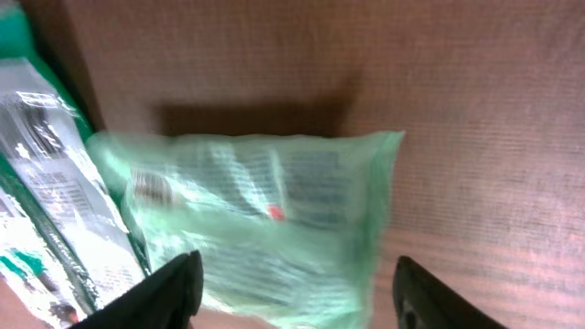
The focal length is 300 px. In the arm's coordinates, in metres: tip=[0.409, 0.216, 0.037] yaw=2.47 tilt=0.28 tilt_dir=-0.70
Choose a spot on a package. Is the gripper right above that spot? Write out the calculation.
Package: pixel (269, 201)
Spot straight below the gripper: (310, 219)
Gap right in the picture ≈ -0.017 m
Gap up in the picture ≈ 0.008 m
Picture right, in the arm's axes = (cos(yaw), sin(yaw)) = (cos(2.47), sin(2.47)) = (-0.783, 0.622)
Picture up, in the arm's axes = (-sin(yaw), cos(yaw)) = (-0.622, -0.783)
Move = gap right * picture right + gap up * picture up = -0.017 * (-0.783, 0.622) + 0.008 * (-0.622, -0.783) = (0.008, -0.017) m
Goal = tip + move = (0.409, 0.216) + (0.008, -0.017) = (0.417, 0.199) m
Length of the move = sqrt(0.008^2 + (-0.017)^2) = 0.019 m
Lined up (within 0.02 m)? 0.019 < 0.02, so yes
